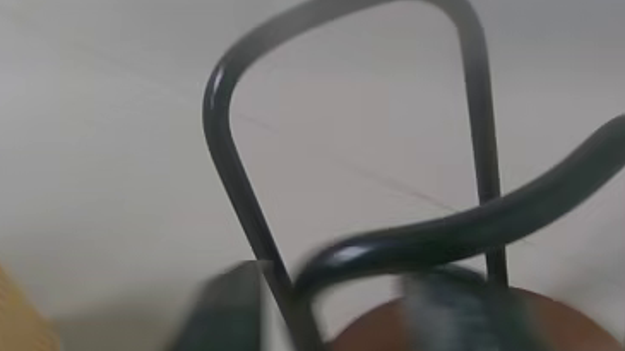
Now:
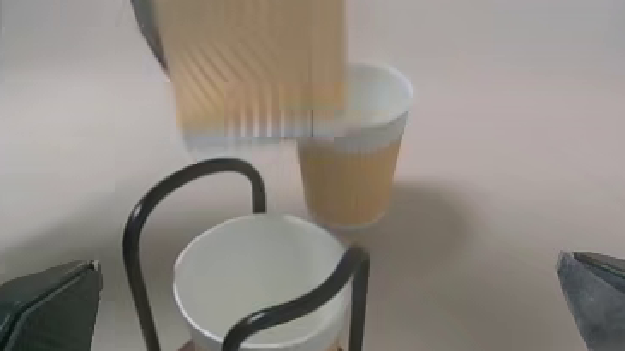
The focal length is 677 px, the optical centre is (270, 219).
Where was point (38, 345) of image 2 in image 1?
on the gripper
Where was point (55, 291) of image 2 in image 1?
on the gripper
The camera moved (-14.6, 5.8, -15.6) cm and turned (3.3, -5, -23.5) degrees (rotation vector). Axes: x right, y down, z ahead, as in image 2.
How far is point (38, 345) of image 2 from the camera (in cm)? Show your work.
Same point in image 1: it moves with the camera, so can't triangulate
Depth by eye ≈ 7.8 cm
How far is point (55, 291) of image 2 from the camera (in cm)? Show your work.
Same point in image 1: it moves with the camera, so can't triangulate
Depth by eye ≈ 8.4 cm
